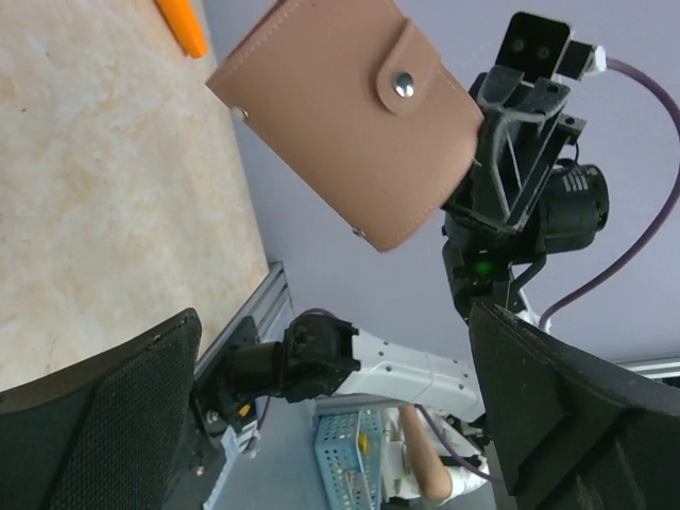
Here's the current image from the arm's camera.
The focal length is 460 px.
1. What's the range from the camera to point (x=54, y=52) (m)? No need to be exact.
0.35 meters
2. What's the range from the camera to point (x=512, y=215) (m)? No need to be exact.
0.27 meters
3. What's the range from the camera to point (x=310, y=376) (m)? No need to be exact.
0.49 meters
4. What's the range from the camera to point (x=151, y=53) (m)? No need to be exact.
0.50 meters
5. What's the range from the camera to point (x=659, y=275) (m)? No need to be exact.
0.76 meters
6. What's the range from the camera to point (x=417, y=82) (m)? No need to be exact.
0.18 meters
